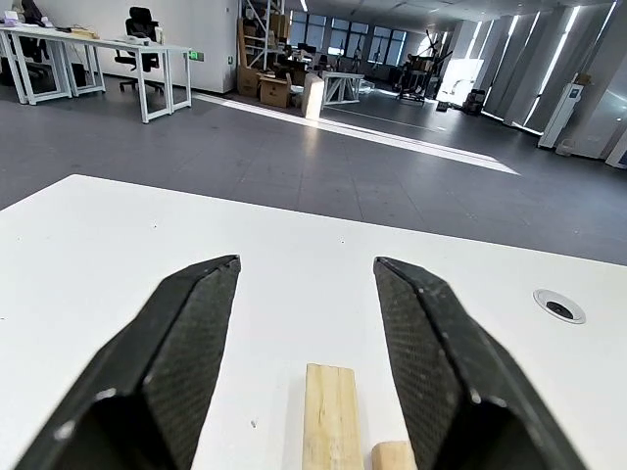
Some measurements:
<question>Depth to the surface at x=590, y=271, please. (in mm) Number only.</question>
<answer>470</answer>
<question>Estimate depth: the surface at x=348, y=420. (in mm) Number only.</question>
<answer>180</answer>
<question>Estimate the distance between the camera and the surface at x=287, y=266. (in mm) Number only.</question>
<answer>350</answer>
<question>What distance separates the surface at x=345, y=388 from the camera? (in mm) Number only.</question>
<answer>197</answer>
<question>When you look at this photo, can you tell me which of the two, the surface at x=442, y=252 or the surface at x=86, y=292, is positioned farther away from the camera that took it?</question>
<answer>surface at x=442, y=252</answer>
<question>What distance is the surface at x=604, y=288 from the camera at? (in mm) Number only.</question>
<answer>437</answer>
<question>How far is the surface at x=86, y=292 away from the surface at x=345, y=388? (in mm) Number only.</question>
<answer>245</answer>
<question>How far is the surface at x=590, y=271 away from the surface at x=604, y=288? (in mm) Number only.</question>
<answer>41</answer>
